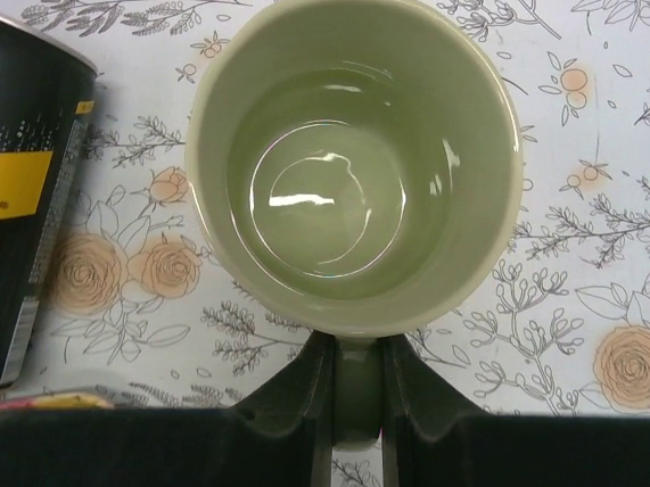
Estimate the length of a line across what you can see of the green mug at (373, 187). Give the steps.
Actual span ≈ 8.4 cm
Endpoints: (235, 278), (509, 100)
Span in pixels = √((509 − 235)² + (278 − 100)²) = 327 px
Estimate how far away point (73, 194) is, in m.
0.21
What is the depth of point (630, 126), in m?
0.21
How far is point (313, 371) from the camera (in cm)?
9.9
